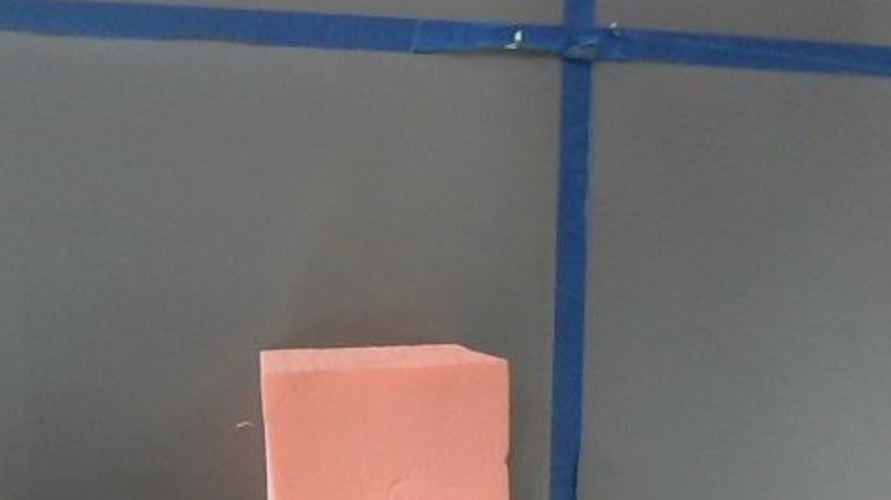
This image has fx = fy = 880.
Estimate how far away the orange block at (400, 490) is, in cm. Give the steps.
Actual span ~ 5.5 cm
Endpoints: (270, 495), (508, 486)
Span in the image = sqrt((508 - 270)**2 + (495 - 486)**2) = 238 px
Depth = focal length * actual span / span in the image = 880 * 5.5 / 238 = 20.3 cm
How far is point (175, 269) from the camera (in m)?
0.250
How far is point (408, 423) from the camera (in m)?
0.201
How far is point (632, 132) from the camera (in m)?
0.261
